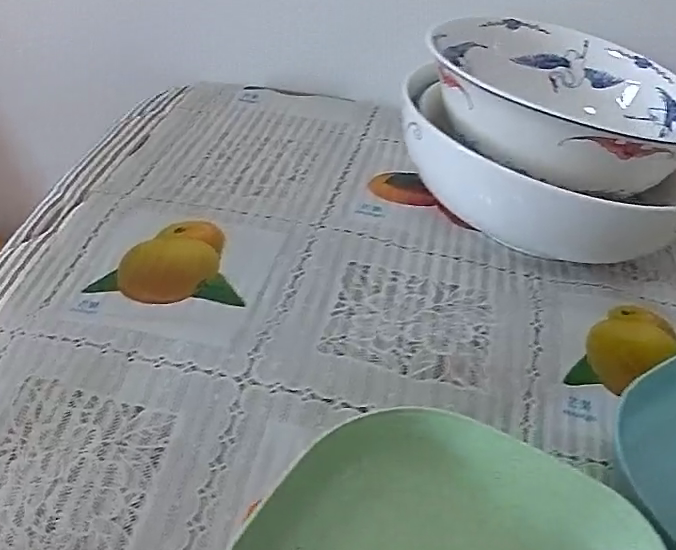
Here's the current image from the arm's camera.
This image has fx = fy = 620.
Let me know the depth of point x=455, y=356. 27.9 cm.
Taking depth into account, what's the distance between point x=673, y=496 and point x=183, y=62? 47.4 cm.
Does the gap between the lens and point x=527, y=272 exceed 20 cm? Yes.
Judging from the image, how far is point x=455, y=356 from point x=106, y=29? 41.9 cm.
